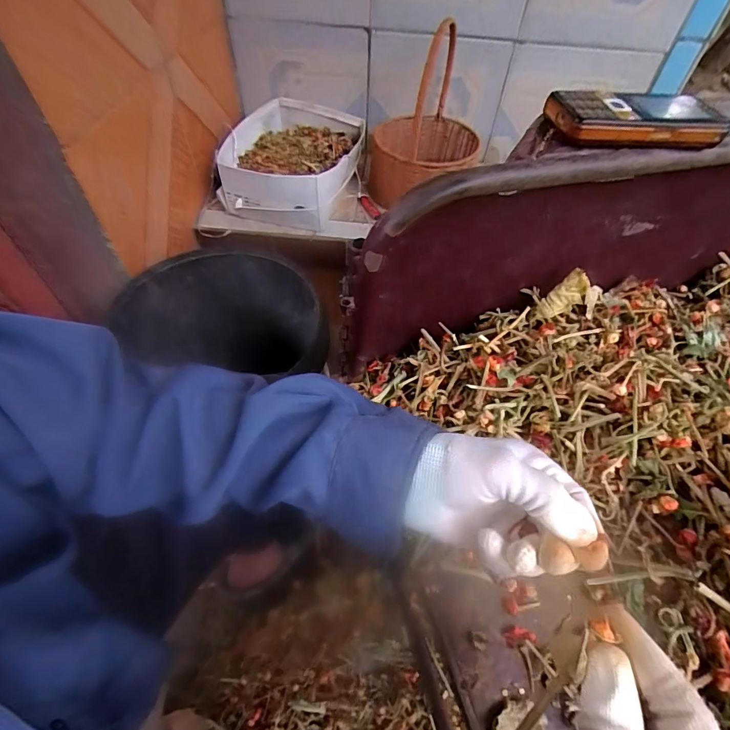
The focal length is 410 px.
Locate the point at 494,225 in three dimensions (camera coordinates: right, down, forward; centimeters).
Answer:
(10.9, -11.8, 34.4)

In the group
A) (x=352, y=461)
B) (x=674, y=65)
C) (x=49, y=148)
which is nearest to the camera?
(x=352, y=461)

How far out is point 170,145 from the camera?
0.693m

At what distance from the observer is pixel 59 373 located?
0.265 m

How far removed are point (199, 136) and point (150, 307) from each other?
0.391 m

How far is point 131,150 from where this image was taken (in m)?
0.611

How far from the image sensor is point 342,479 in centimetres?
26.8

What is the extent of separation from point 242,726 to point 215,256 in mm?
692

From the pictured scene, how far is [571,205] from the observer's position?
13.99 inches

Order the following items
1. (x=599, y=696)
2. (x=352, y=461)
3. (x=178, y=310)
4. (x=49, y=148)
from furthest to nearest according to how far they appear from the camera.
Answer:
(x=178, y=310)
(x=49, y=148)
(x=352, y=461)
(x=599, y=696)

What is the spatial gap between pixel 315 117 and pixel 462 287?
71.4cm

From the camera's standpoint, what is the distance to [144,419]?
288mm

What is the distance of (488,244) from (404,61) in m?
0.784

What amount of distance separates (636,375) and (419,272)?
0.713ft

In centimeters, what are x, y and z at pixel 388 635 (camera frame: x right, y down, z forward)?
(3.7, 42.8, 64.5)

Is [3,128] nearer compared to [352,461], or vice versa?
[352,461]

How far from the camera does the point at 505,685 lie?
0.297 meters

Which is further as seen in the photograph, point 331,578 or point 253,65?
point 253,65

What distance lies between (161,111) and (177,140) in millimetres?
50

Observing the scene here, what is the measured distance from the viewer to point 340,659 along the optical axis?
63.0cm

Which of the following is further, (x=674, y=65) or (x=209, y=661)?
(x=674, y=65)

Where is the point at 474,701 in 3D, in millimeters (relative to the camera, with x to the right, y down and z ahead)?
(78, 239, 289)

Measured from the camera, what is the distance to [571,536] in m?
0.220
